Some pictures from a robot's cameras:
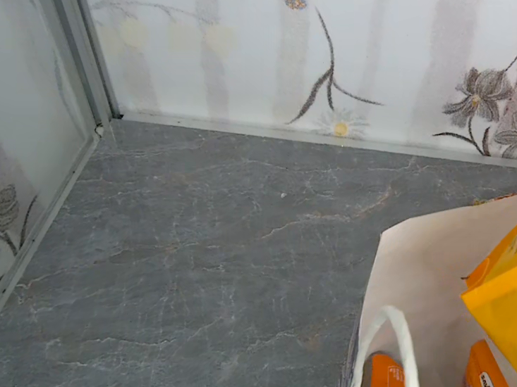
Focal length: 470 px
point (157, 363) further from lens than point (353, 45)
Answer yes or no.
No
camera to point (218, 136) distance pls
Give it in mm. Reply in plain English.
Somewhere near 659 millimetres.
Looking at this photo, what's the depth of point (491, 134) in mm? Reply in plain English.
614 millimetres from the camera.
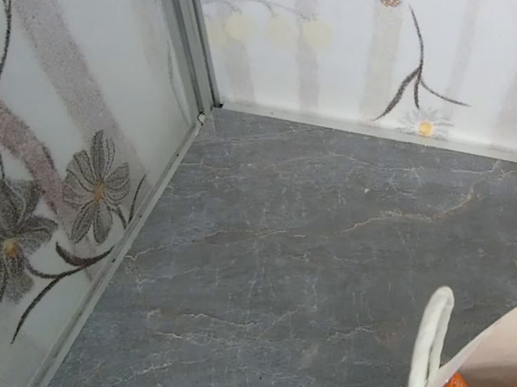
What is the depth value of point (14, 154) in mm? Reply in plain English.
The camera is 438 millimetres from point (14, 154).
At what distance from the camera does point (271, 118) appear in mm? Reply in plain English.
Looks like 657 millimetres.
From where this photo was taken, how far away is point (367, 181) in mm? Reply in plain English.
It's 572 millimetres away.
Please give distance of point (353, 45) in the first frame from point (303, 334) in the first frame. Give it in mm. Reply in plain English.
Somewhere around 322 millimetres.
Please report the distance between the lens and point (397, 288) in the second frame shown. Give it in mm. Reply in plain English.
Close to 480 millimetres.
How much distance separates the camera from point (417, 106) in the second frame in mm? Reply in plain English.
That's 598 millimetres.
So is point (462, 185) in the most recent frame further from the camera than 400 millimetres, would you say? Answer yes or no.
Yes
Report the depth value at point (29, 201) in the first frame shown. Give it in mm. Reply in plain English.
I'd say 575 millimetres.
